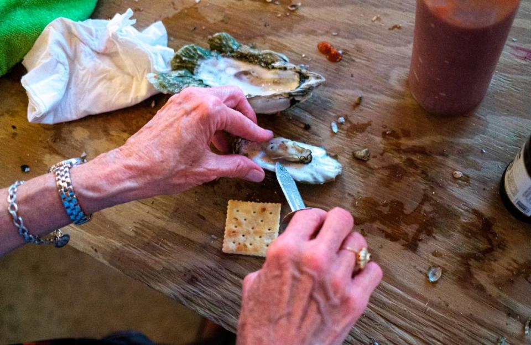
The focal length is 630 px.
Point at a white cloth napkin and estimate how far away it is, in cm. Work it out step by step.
Pixel: (92, 67)
Opposite edges: (26, 89), (166, 41)
Size in the image = √((166 - 26)² + (89 - 41)²) = 148 px
Actual size ≈ 15.2 cm
Distance from the camera = focal length · actual size / size in the image = 630 · 15.2 / 148 = 64.7 cm
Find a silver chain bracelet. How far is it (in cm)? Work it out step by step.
Pixel: (22, 228)
Opposite edges: (7, 195), (57, 247)
Size in the image = √((57 - 7)² + (247 - 195)²) = 72 px
Actual size ≈ 6.1 cm
Distance from the camera = focal length · actual size / size in the image = 630 · 6.1 / 72 = 53.4 cm
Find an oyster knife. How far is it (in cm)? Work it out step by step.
Pixel: (289, 188)
Opposite edges: (276, 162), (299, 209)
Size in the image = √((299 - 276)² + (209 - 162)²) = 52 px
Actual size ≈ 4.8 cm
Distance from the camera = focal length · actual size / size in the image = 630 · 4.8 / 52 = 58.2 cm
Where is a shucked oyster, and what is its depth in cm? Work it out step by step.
Pixel: (240, 72)
Opposite edges: (149, 74), (320, 84)
Size in the image = √((320 - 149)² + (84 - 74)²) = 171 px
Actual size ≈ 17.2 cm
Distance from the camera = focal length · actual size / size in the image = 630 · 17.2 / 171 = 63.4 cm
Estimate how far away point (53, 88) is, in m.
0.633
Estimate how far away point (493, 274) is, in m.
0.549
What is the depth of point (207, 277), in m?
0.573
